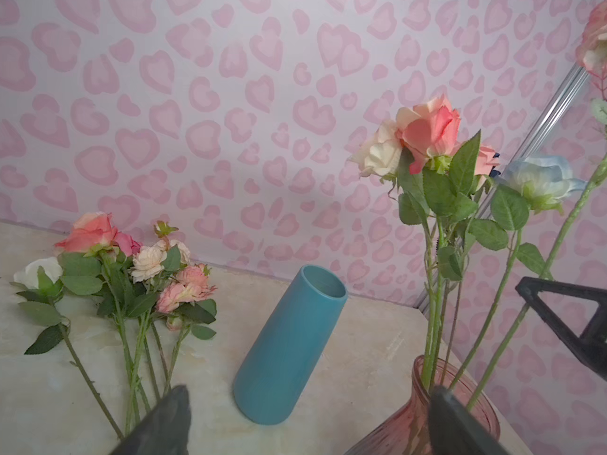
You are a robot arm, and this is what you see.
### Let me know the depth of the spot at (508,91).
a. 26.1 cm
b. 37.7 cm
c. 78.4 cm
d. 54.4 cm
c

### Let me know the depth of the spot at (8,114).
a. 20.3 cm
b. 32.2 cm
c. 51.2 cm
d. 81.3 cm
c

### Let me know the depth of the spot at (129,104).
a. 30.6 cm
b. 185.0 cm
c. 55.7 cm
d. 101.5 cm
c

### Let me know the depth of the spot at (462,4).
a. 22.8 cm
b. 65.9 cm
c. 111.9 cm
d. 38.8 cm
b

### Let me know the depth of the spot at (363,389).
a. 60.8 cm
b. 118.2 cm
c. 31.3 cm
a

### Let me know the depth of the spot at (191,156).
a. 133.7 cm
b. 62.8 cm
b

